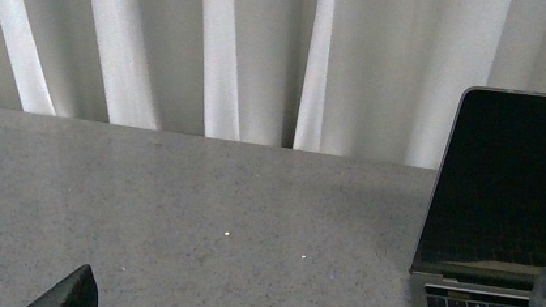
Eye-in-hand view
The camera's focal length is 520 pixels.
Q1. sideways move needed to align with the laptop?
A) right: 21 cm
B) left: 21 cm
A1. A

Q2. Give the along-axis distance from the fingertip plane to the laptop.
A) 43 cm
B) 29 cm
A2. B

